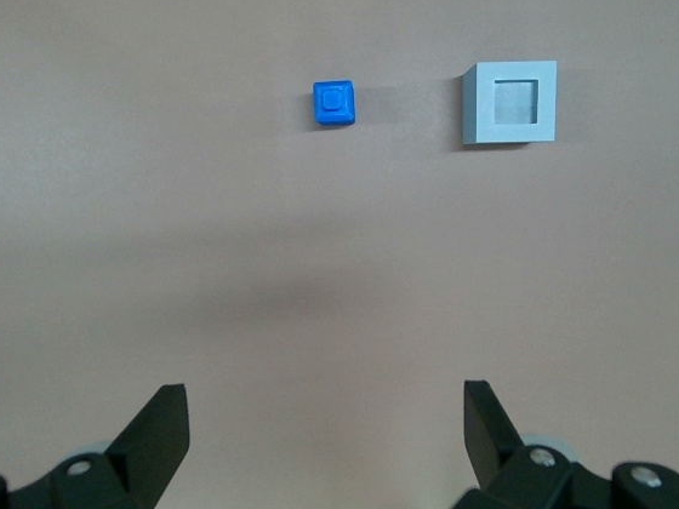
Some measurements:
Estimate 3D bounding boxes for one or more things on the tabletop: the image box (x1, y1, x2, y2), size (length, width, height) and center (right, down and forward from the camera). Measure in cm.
- light blue square block: [463, 61, 557, 144], [9.8, 9.2, 8.0], [20.0, -18.1, 55.1] cm

